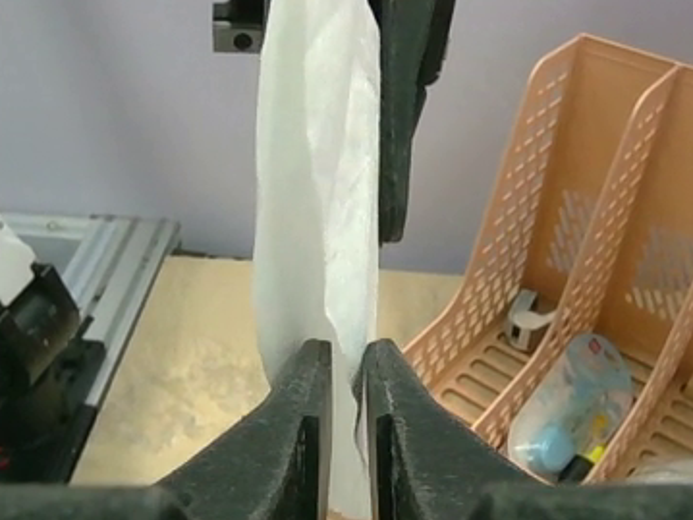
Tell me which of point column 298, row 260 and point column 286, row 497 is more distant from the lens. Answer in a sentence. Answer: My answer is point column 298, row 260.
point column 379, row 401 further than 5cm from cam Answer: Yep.
Determine whether point column 309, row 283 or point column 483, row 265 is closer to the camera. Tell me briefly. Answer: Point column 309, row 283, by the look of it.
What's the distance to point column 487, row 254 from the camera position? No need to be exact. Tell me briefly. Answer: Somewhere near 63cm.
Give the 3D distance separating point column 487, row 254 and point column 292, row 391. No need to be exact. Tell me briefly. Answer: Just about 54cm.
